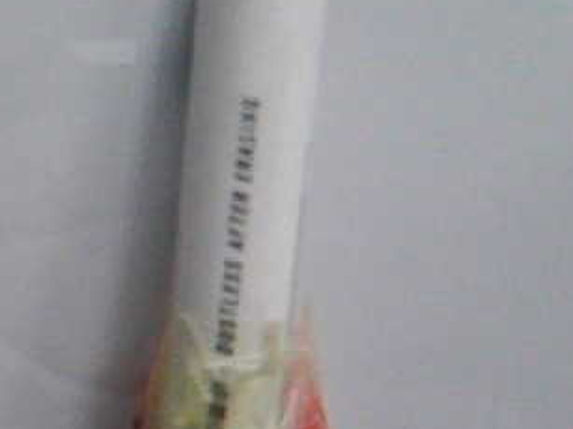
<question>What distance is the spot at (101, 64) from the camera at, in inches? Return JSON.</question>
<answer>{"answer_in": 4.3}</answer>
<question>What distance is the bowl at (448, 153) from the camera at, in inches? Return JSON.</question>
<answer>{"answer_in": null}</answer>
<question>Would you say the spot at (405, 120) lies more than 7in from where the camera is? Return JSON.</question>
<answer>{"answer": false}</answer>
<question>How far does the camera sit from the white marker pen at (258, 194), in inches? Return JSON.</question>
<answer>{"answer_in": 3.9}</answer>
